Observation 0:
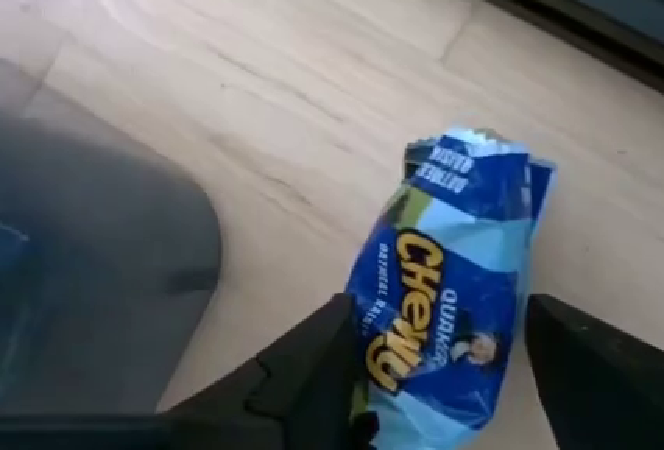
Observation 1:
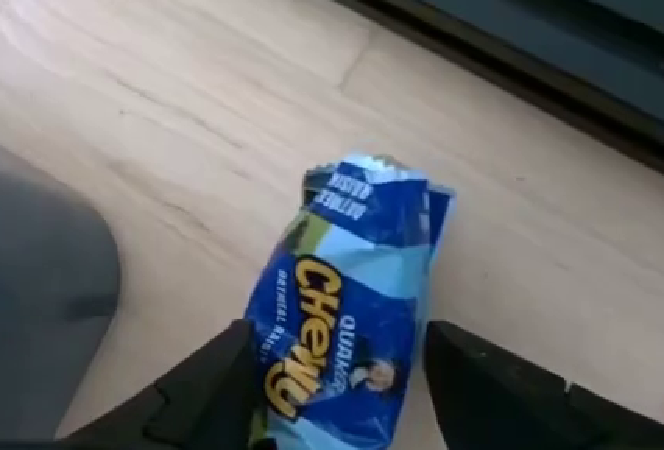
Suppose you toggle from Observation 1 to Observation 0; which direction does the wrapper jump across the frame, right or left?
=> right
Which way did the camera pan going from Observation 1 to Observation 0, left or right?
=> left
